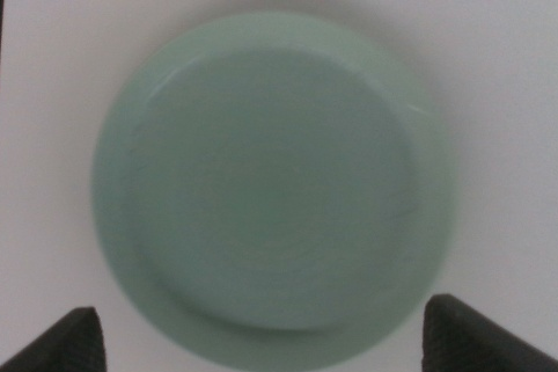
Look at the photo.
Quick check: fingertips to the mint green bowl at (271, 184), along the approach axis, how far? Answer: 167 millimeters
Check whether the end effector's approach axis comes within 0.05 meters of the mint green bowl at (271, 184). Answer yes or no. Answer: yes
